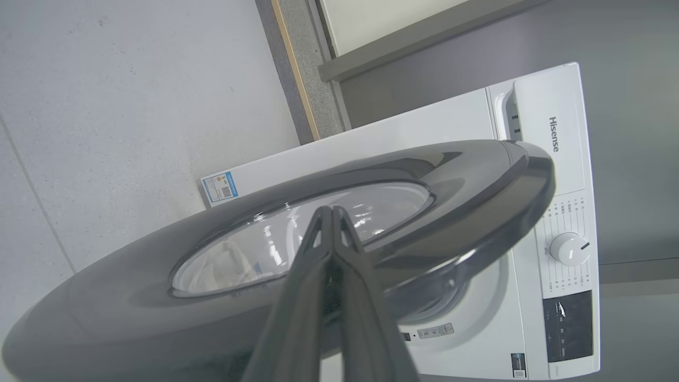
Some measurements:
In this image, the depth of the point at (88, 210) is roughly 521 mm.
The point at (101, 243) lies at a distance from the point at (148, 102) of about 379 mm.
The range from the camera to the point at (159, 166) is 686 mm.
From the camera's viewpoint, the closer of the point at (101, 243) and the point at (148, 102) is the point at (101, 243).
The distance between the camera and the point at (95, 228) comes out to 528 mm.
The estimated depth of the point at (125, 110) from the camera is 621 mm.
